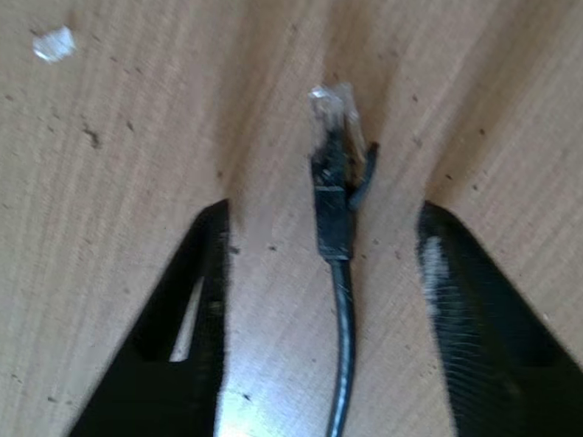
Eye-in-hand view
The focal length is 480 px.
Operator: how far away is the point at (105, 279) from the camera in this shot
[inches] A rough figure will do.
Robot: Around 5 inches
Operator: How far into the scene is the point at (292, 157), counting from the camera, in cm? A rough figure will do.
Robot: Around 12 centimetres
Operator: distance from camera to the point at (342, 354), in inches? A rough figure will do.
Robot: Around 6 inches
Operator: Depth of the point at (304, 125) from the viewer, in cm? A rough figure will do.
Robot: Around 11 centimetres
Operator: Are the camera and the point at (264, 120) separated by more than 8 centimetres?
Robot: Yep
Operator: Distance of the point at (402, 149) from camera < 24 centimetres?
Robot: Yep
